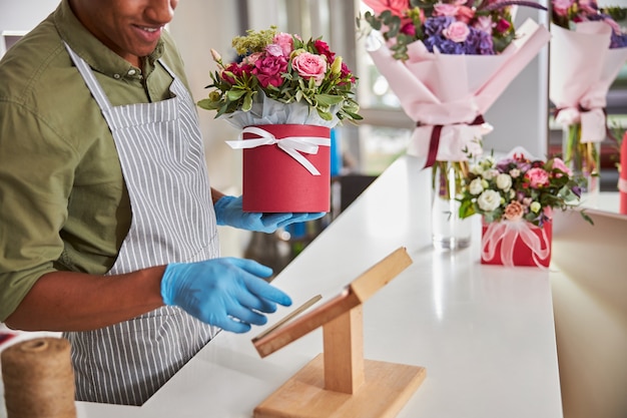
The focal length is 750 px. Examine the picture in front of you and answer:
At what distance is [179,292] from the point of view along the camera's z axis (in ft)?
3.98

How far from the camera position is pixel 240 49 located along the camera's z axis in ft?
5.03

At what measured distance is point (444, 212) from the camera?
213 centimetres

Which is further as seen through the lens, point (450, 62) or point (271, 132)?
point (450, 62)

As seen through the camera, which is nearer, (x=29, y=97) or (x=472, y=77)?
(x=29, y=97)

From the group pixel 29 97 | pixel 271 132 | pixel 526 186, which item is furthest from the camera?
pixel 526 186

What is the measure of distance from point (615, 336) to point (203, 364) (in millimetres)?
1119

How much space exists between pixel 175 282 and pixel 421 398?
0.44m

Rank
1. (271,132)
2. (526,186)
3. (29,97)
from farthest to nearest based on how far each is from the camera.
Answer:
(526,186)
(271,132)
(29,97)

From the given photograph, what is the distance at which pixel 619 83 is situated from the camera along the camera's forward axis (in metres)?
2.37

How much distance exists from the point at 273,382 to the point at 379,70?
114 cm

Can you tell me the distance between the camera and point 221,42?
4984 mm

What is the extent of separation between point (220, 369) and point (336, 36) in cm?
447

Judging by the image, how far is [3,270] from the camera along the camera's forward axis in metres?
1.21

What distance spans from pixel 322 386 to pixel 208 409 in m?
0.18

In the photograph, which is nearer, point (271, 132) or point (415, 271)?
point (271, 132)

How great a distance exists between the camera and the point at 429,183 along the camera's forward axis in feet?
10.1

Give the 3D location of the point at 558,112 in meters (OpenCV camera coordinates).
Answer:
(0.87, -0.34, 2.65)

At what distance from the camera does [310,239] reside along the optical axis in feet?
17.3

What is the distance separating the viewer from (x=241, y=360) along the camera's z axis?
4.52 feet

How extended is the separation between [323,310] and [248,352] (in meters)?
0.44

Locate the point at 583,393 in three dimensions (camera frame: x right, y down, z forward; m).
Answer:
(0.71, 0.49, 1.96)

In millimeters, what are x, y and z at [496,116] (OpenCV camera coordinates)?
(874, -440, 3566)
